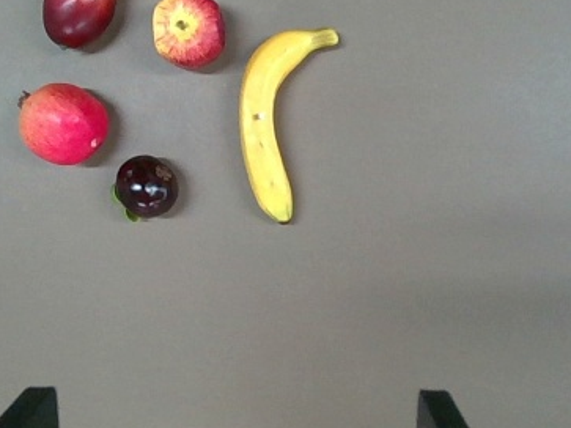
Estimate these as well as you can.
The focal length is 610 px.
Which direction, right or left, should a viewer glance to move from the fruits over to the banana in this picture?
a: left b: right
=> b: right
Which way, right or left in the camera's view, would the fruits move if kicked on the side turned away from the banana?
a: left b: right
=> b: right
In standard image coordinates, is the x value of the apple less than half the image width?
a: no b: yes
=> b: yes
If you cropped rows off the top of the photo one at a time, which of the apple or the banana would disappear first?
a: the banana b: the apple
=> b: the apple
